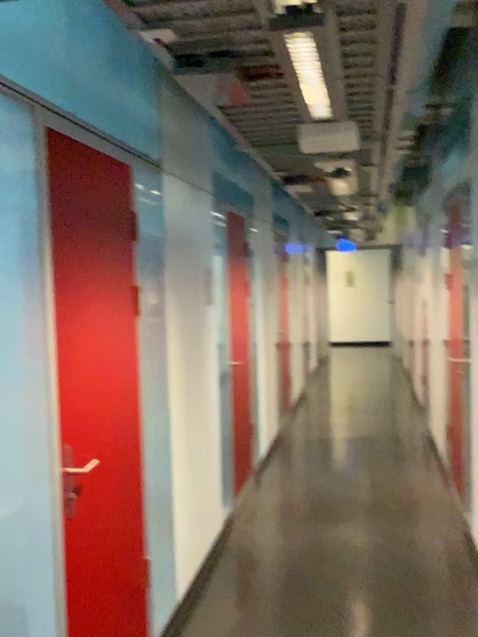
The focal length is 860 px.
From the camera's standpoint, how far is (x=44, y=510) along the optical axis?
2496 mm

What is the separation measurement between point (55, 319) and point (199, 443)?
228 cm

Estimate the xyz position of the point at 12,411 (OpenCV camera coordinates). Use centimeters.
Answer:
(-63, 26, 235)

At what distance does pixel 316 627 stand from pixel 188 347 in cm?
151

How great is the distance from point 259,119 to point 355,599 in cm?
241

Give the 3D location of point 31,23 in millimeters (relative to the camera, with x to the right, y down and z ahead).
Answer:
(-948, -1348, 3917)

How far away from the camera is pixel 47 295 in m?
2.50

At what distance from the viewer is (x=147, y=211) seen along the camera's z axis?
367 centimetres

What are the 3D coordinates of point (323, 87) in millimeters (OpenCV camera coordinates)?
(268, -735, 2768)

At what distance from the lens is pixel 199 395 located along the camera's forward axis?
4714mm

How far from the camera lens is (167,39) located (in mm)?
2440

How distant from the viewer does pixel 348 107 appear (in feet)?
10.5

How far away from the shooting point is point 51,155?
8.50ft

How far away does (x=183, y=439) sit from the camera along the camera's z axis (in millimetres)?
4315

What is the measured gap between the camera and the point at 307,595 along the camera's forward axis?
14.4 feet

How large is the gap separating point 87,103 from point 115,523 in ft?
6.11
